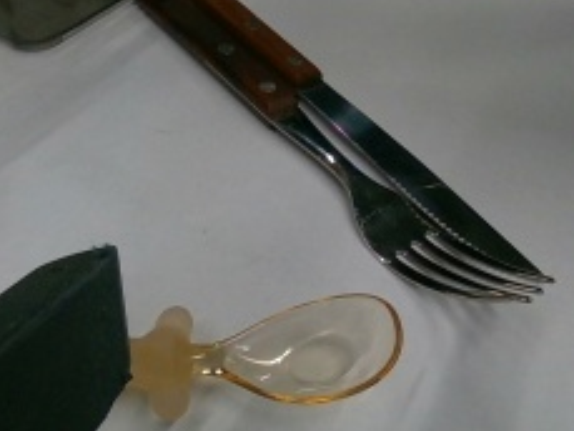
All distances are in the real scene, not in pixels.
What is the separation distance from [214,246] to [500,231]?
0.091 meters

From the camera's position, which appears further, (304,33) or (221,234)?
(304,33)

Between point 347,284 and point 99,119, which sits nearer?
point 347,284

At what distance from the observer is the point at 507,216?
0.176 meters

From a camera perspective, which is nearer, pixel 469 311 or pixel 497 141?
pixel 469 311

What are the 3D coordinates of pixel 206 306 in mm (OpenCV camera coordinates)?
(-21, 25, 150)

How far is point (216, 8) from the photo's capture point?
22.6 cm

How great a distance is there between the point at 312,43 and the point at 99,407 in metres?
0.187

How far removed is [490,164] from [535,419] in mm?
93

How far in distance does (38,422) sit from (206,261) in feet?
0.307

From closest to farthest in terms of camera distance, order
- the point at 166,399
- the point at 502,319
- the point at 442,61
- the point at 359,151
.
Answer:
the point at 166,399 < the point at 502,319 < the point at 359,151 < the point at 442,61

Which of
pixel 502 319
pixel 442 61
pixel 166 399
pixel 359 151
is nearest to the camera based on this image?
pixel 166 399

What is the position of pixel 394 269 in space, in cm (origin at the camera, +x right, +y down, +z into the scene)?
(3.2, 1.6, 15.9)

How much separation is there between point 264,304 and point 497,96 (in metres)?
0.136

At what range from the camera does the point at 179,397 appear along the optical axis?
125 mm

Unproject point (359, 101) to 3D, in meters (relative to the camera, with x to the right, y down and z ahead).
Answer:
(0.029, -0.044, 0.210)

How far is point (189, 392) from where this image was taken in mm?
128

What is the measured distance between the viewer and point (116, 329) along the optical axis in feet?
0.280

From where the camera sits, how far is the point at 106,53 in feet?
0.720

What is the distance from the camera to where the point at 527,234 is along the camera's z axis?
17.2 cm

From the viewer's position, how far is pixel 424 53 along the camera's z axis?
0.234 m

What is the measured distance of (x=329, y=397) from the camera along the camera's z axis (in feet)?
0.422

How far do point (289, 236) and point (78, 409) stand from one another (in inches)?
3.85
